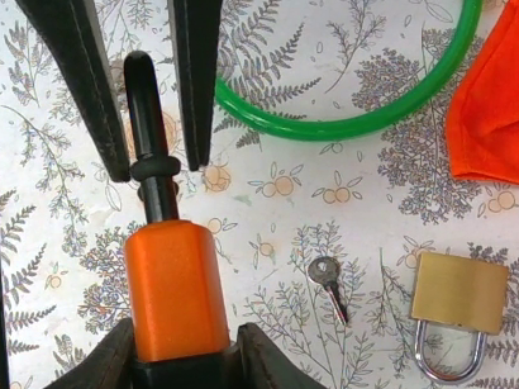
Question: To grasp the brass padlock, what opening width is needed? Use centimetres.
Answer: 4.7

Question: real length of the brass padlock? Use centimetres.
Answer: 7.1

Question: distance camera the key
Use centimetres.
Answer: 33.5

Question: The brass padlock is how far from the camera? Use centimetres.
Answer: 30.2

